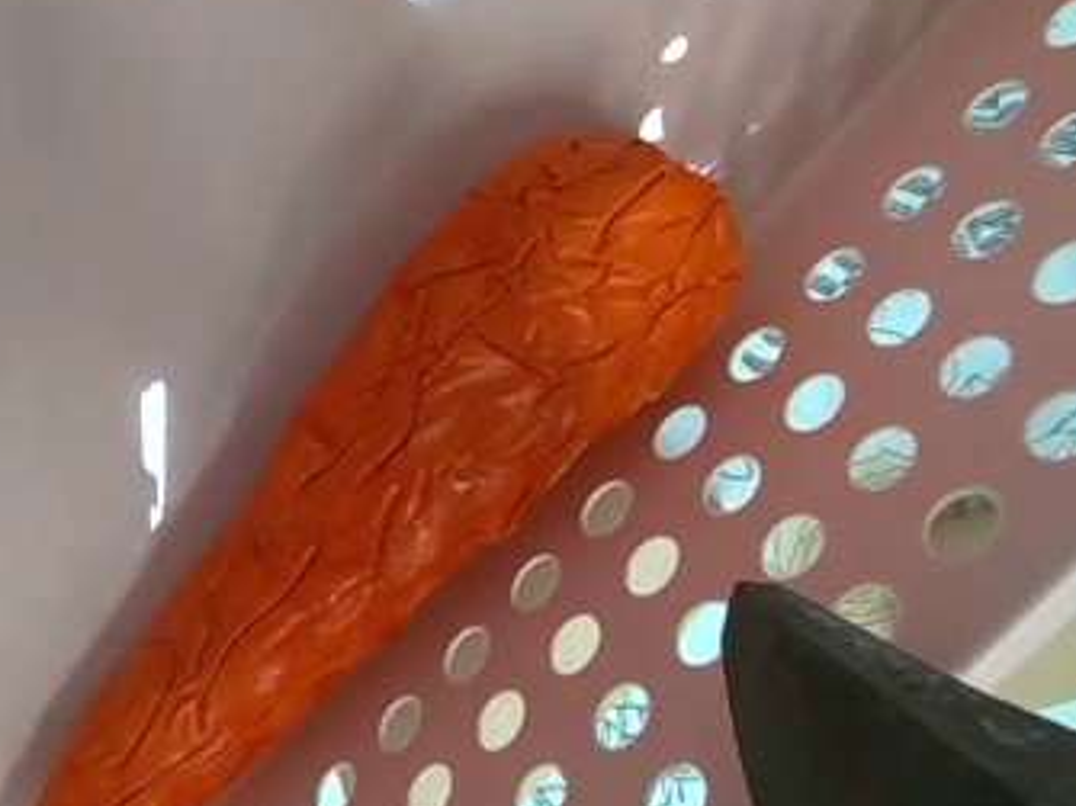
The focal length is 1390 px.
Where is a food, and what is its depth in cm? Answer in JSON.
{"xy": [554, 303], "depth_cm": 16.9}
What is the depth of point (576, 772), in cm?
17.1
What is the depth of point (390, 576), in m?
0.19
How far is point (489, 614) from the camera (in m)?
0.19
